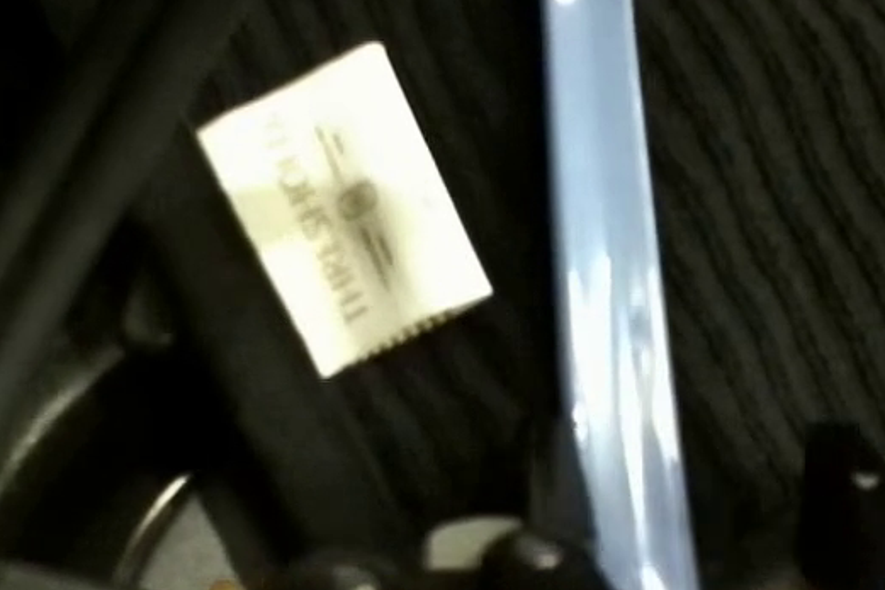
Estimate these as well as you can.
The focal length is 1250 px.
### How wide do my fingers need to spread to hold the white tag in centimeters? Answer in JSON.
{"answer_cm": 2.9}

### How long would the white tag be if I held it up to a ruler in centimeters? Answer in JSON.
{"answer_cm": 4.1}

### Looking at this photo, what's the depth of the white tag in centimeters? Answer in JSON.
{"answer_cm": 17.9}

